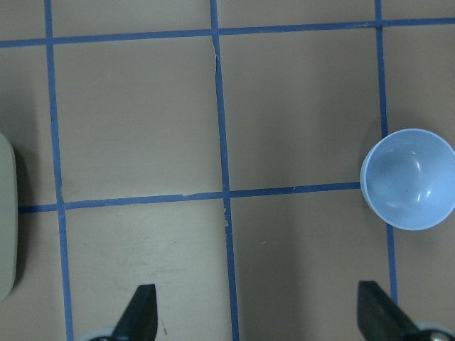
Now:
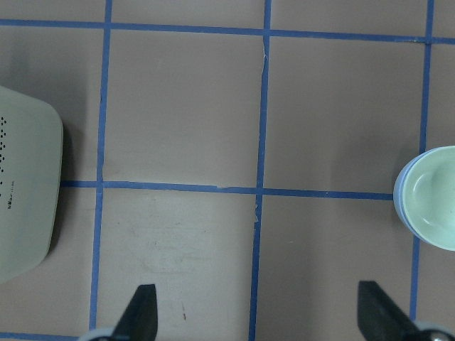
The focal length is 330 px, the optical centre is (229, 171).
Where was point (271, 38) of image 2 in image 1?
[220, 37]
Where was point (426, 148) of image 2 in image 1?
[388, 133]
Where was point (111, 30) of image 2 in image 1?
[54, 46]
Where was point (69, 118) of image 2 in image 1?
[20, 142]
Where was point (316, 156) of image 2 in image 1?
[279, 153]
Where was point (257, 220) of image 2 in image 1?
[228, 224]
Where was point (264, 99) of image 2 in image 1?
[221, 100]
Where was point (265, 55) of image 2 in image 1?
[216, 56]
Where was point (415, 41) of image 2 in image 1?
[365, 26]
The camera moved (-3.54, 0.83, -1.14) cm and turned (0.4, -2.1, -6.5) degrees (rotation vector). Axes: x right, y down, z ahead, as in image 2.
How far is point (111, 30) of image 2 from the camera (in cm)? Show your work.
Same point in image 1: (54, 46)
Lens distortion: small
With the camera's turn undone = (54, 46) rotated by (-0.4, 2.1, 6.5) degrees = (84, 33)
Shift in x = 84 − 111 = -27 px
Pixels from centre = 84 − 229 = -145 px
Depth = (focal length × move right − pixels from centre × move ahead) ÷ shift = (330 × (-3.54) − (-145) × (-1.14)) ÷ (-27) = (-1168.2 − 165.3) ÷ (-27) = -1333.5 ÷ (-27) = 49.4 cm
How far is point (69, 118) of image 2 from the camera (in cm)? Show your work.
Same point in image 1: (20, 142)
Lens distortion: small
With the camera's turn undone = (20, 142) rotated by (-0.4, 2.1, 6.5) degrees = (41, 123)
Shift in x = 41 − 69 = -28 px
Pixels from centre = 41 − 229 = -188 px
Depth = (focal length × move right − pixels from centre × move ahead) ÷ shift = (330 × (-3.54) − (-188) × (-1.14)) ÷ (-28) = (-1168.2 − 214.32) ÷ (-28) = -1382.52 ÷ (-28) = 49.4 cm
